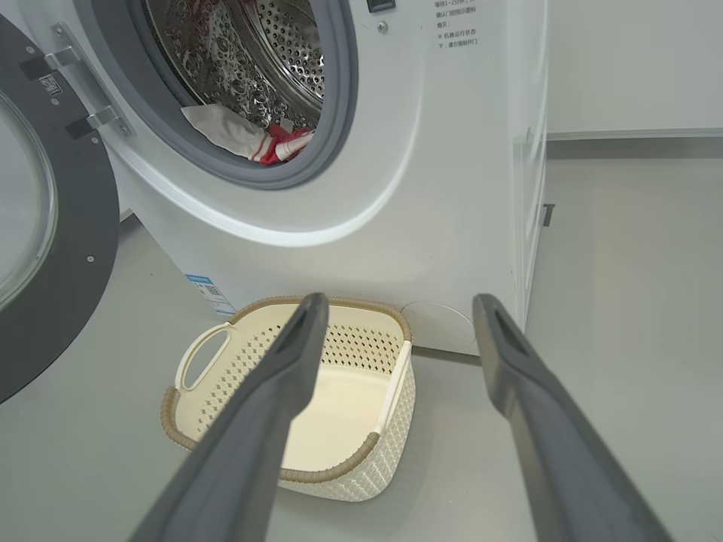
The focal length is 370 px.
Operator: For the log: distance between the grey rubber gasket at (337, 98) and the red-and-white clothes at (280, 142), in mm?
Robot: approx. 148 mm
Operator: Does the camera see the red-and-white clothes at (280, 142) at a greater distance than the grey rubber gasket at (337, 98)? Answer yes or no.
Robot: yes
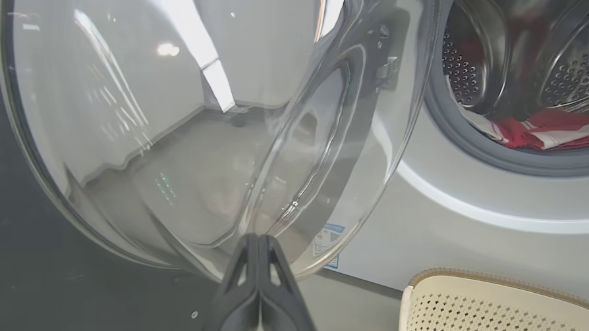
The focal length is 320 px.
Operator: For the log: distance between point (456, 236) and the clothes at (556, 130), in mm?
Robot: approx. 176 mm
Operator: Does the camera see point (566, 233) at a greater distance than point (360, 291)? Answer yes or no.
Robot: no
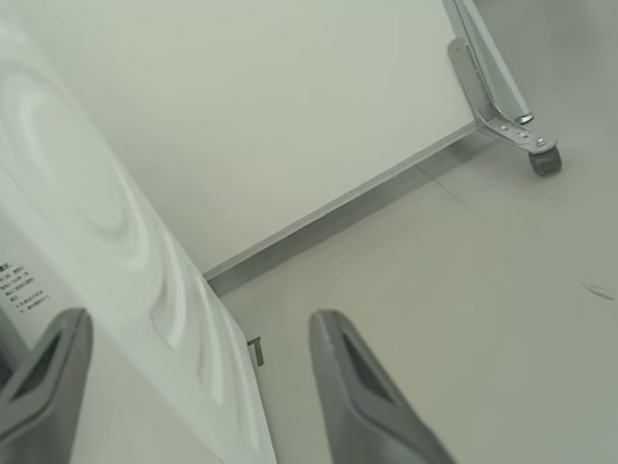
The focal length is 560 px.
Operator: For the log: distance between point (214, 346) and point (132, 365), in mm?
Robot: approx. 256 mm
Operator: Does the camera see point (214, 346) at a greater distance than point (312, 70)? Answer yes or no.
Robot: no
